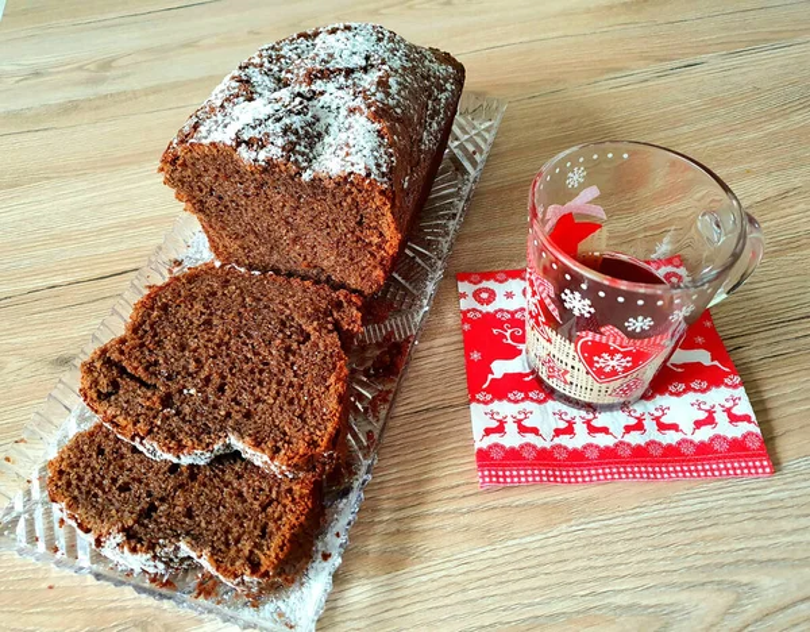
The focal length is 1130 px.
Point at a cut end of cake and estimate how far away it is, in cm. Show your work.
Position in the image: (230, 370)
Edges: (81, 378), (346, 365)
Size in the image = sqrt((346 - 81)^2 + (378 - 365)^2) = 265 px
True size: about 10.5 cm
Depth = focal length * true size / size in the image = 1130 * 10.5 / 265 = 44.8 cm
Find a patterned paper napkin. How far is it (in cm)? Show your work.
Position in the image: (604, 440)
Edges: (469, 376), (766, 451)
Size in the image = sqrt((766 - 469)^2 + (451 - 376)^2) = 306 px
True size: about 12.0 cm
Depth = focal length * true size / size in the image = 1130 * 12.0 / 306 = 44.3 cm
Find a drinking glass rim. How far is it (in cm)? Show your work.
Position in the image: (637, 284)
Edges: (529, 200), (743, 246)
Size in the image = sqrt((743 - 529)^2 + (246 - 200)^2) = 219 px
True size: about 7.7 cm
Depth = focal length * true size / size in the image = 1130 * 7.7 / 219 = 39.7 cm
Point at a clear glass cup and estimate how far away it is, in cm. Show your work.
Position in the image: (627, 264)
Edges: (562, 396), (681, 155)
Size in the image = sqrt((681 - 562)^2 + (396 - 155)^2) = 269 px
True size: about 10.4 cm
Depth = focal length * true size / size in the image = 1130 * 10.4 / 269 = 43.7 cm
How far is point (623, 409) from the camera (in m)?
0.446
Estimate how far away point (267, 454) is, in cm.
42.2
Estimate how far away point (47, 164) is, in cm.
57.2
